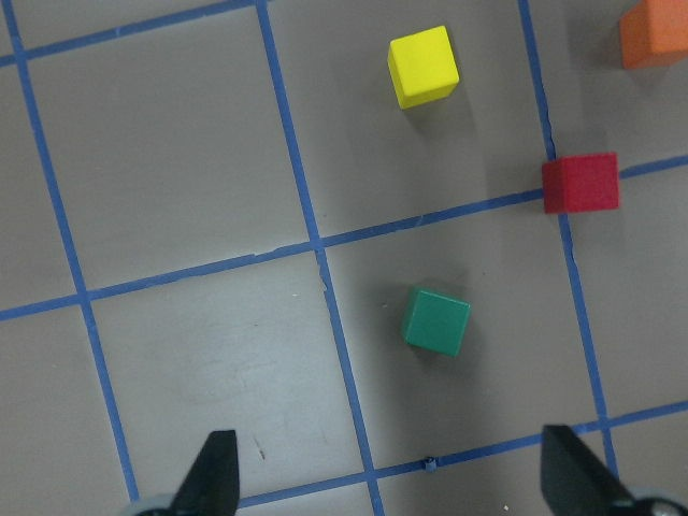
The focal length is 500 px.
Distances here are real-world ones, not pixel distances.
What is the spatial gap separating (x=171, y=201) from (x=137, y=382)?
18.4cm

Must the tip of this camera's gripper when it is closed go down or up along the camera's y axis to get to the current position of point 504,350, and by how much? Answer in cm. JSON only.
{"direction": "down", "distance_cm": 3.3}

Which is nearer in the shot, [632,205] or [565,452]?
[565,452]

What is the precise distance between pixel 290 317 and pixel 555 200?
0.896 feet

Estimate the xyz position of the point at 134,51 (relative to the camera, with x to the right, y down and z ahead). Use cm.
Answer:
(-20.3, -20.0, 47.6)

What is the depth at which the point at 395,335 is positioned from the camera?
0.493m

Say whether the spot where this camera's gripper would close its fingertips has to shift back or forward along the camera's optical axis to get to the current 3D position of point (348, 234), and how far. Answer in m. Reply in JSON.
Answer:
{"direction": "forward", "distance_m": 0.327}

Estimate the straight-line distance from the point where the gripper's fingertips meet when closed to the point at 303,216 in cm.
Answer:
34.5

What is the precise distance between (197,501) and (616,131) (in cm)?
50.3

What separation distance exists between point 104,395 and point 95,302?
94 millimetres

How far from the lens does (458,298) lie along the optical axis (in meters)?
0.490

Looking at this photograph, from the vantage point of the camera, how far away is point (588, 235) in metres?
0.486

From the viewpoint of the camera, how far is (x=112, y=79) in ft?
1.569

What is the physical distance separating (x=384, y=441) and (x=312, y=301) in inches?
6.23

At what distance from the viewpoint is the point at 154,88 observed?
1.570 ft

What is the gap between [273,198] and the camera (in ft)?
1.592

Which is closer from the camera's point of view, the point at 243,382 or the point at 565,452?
the point at 565,452

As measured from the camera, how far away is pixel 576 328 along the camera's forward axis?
0.492 m

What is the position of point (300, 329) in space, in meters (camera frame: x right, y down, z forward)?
(-0.046, 0.069, 0.493)

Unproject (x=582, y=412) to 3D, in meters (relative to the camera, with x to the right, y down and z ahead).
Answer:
(0.235, 0.152, 0.497)

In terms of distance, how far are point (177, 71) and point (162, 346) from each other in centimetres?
26.8

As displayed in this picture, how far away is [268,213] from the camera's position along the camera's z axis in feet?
1.595

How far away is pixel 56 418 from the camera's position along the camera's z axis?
1.644ft

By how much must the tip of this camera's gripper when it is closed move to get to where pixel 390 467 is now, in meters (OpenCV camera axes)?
(0.032, 0.151, 0.341)

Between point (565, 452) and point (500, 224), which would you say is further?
point (500, 224)
